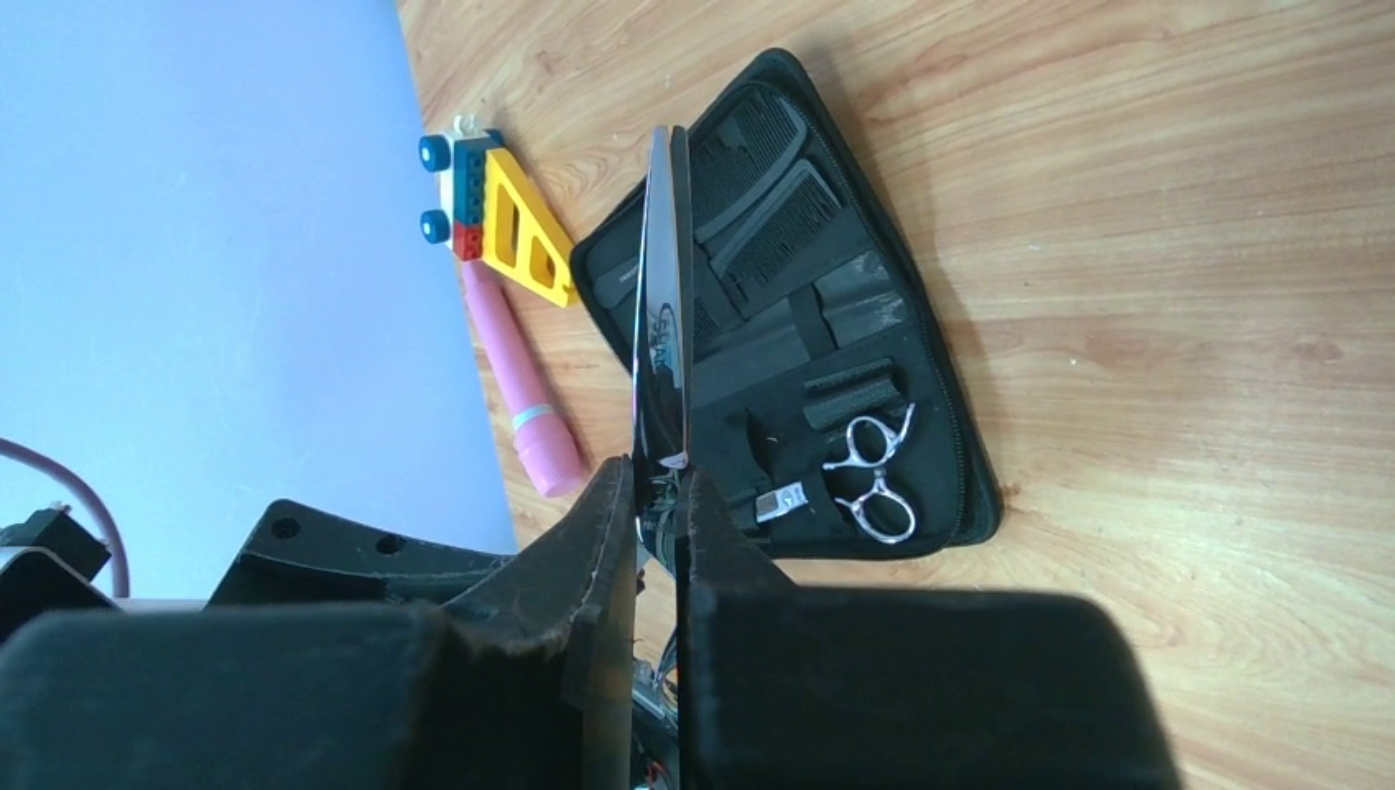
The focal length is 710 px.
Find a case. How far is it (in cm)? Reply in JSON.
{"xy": [963, 478], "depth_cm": 27.1}
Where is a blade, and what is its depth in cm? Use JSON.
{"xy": [663, 313], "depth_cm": 12.9}
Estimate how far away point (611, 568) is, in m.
0.099
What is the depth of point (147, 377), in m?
0.654
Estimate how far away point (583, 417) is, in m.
0.565
